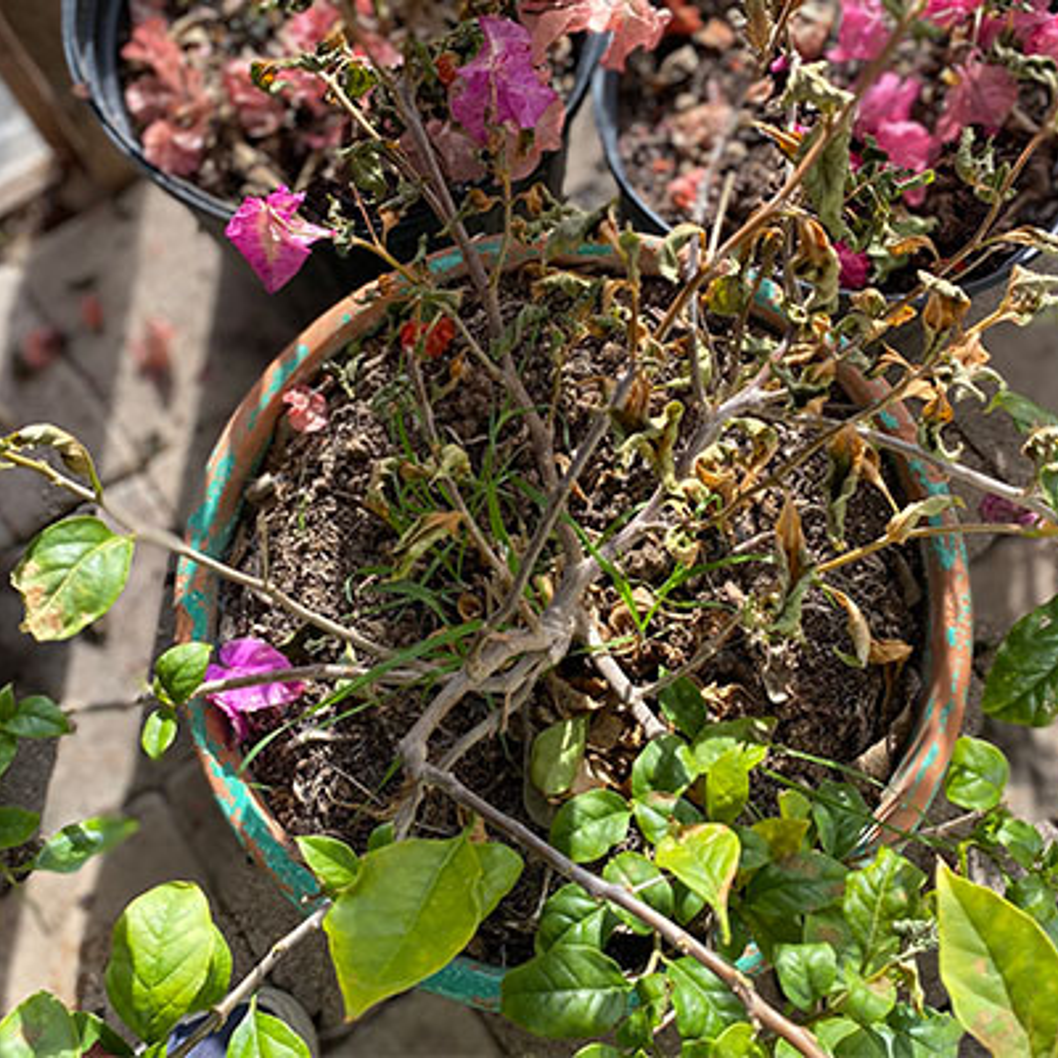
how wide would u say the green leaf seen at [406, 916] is The true width of the green leaf seen at [406, 916] is 4.3 centimeters.
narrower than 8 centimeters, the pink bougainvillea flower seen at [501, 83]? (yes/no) Yes
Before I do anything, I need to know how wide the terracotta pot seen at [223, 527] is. The breadth of the terracotta pot seen at [223, 527] is about 34.1 centimeters.
